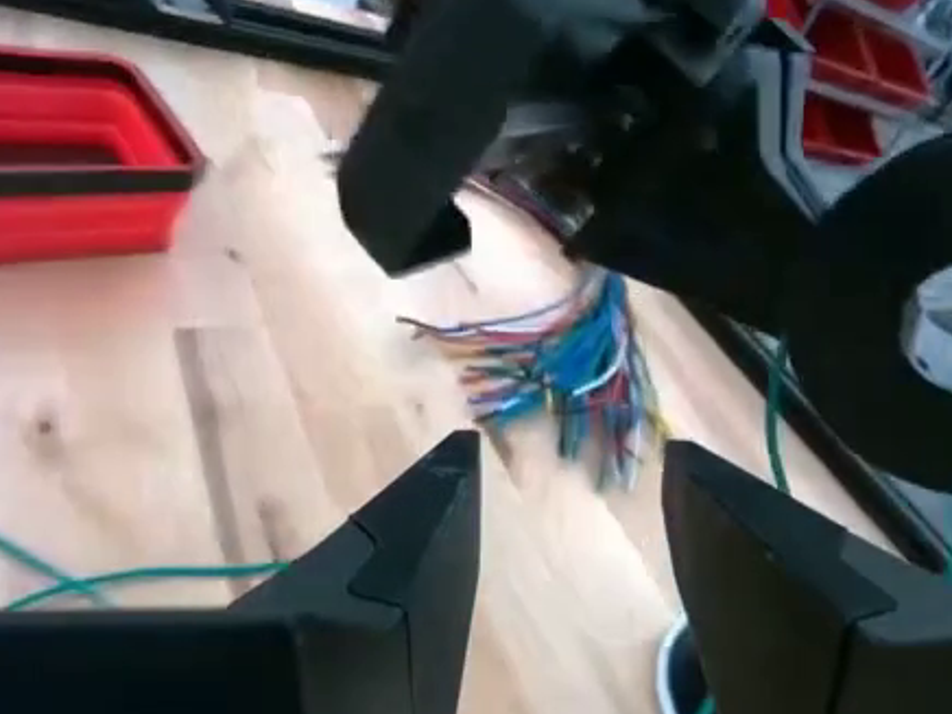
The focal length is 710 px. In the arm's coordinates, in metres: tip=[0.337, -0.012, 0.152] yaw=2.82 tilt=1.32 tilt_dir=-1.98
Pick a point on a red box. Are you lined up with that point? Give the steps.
Red box: pixel (42, 147)
Going straight down, the gripper lands: below the image
Offset right in the image: about -0.228 m
Offset up in the image: about 0.281 m
Image right, in the arm's axes = (cos(yaw), sin(yaw)) = (cos(2.82), sin(2.82)) = (-0.949, 0.316)
Image up, in the arm's axes = (-sin(yaw), cos(yaw)) = (-0.316, -0.949)
Move = offset right * image right + offset up * image up = -0.228 * (-0.949, 0.316) + 0.281 * (-0.316, -0.949) = (0.128, -0.339) m
Goal = tip + move = (0.337, -0.012) + (0.128, -0.339) = (0.465, -0.351) m
Length of the move = sqrt(0.128^2 + (-0.339)^2) = 0.362 m
Lined up (within 0.02 m)? 0.362 >= 0.02, so no
